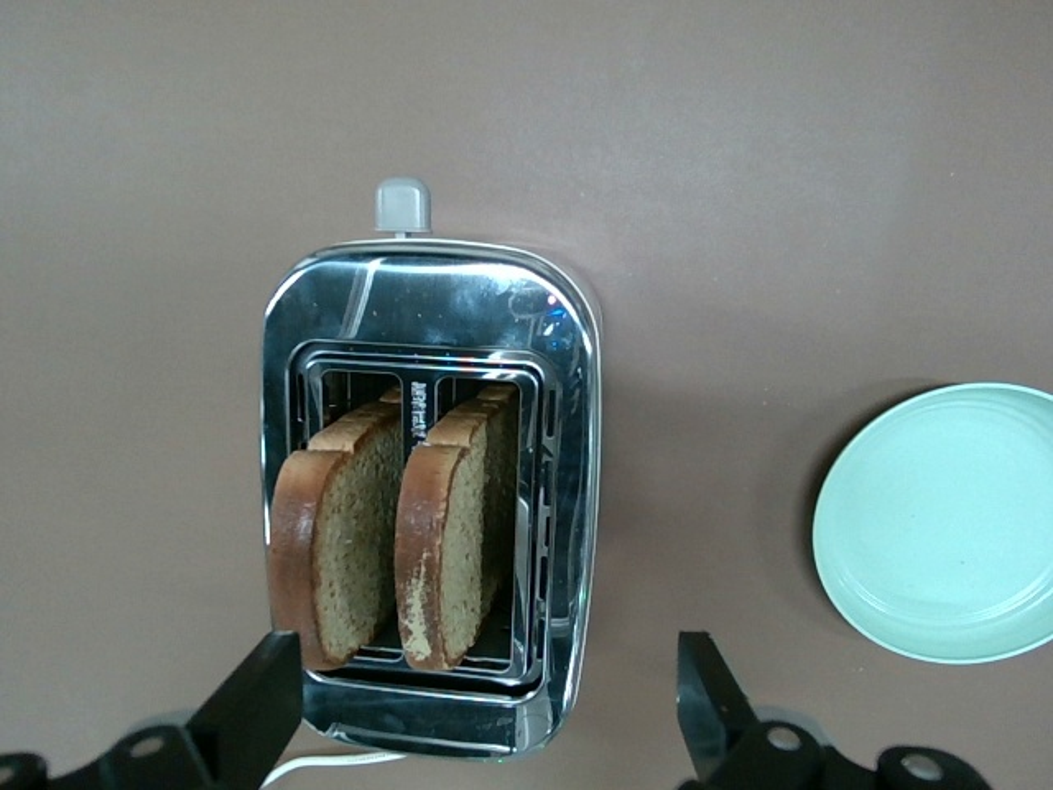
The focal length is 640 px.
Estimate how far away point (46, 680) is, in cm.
55.3
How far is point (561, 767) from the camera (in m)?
0.52
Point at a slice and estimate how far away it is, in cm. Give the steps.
Position in the image: (331, 580)
Endpoints: (326, 669), (339, 419)
Span in the image = sqrt((339 - 326)^2 + (669 - 419)^2) = 250 px
Physical span: about 10.5 cm
Depth = focal length * physical span / span in the image = 640 * 10.5 / 250 = 26.9 cm
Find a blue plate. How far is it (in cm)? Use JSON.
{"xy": [933, 511], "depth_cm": 43.6}
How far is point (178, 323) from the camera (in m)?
0.47
